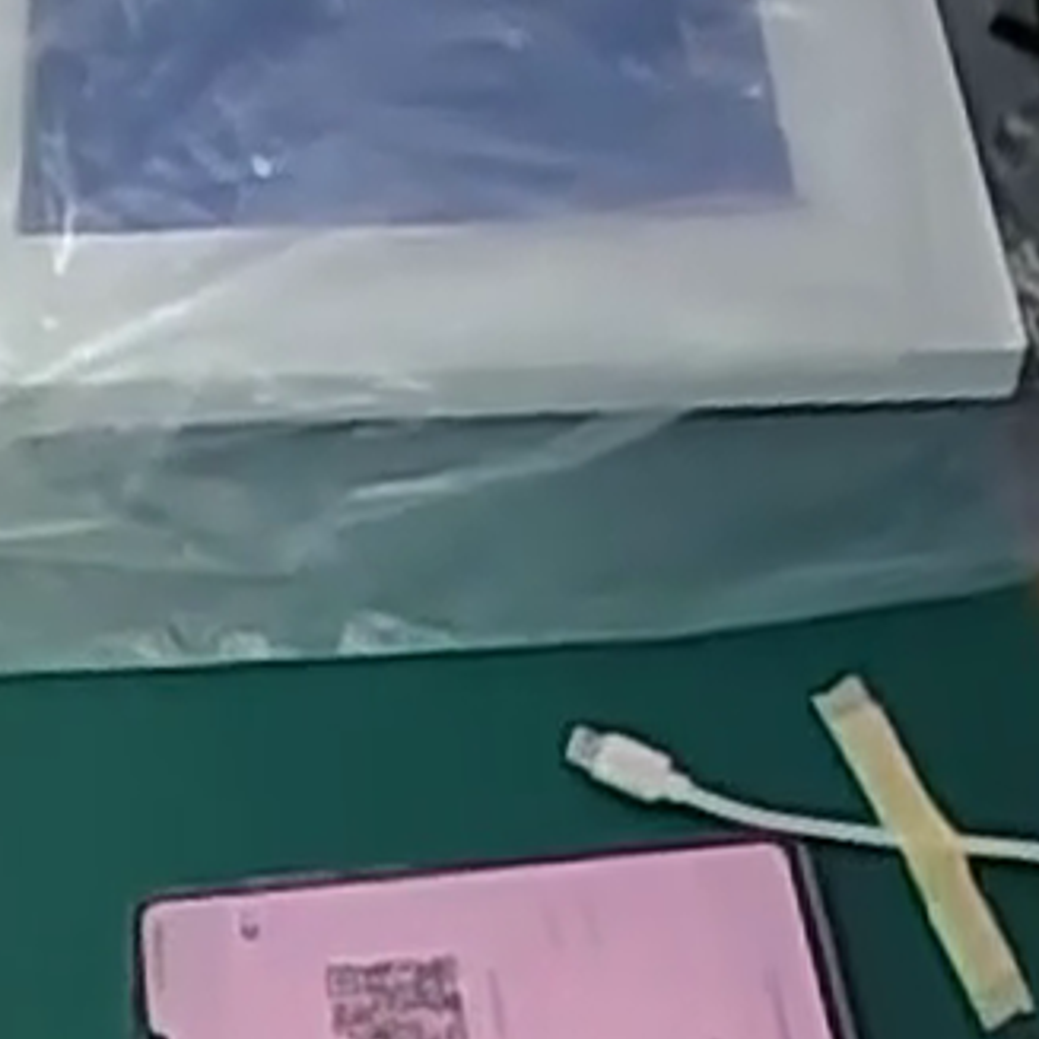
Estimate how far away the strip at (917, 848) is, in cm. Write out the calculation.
Opposite edges: (841, 679), (1017, 1019)
Physical size ≈ 8.6 cm
Size in pixels = √((1017 - 841)² + (1019 - 679)²) = 383 px
Focal length ≈ 2530 px
Distance = focal length × physical size / size in pixels = 2530 × 8.6 / 383 = 56.8 cm
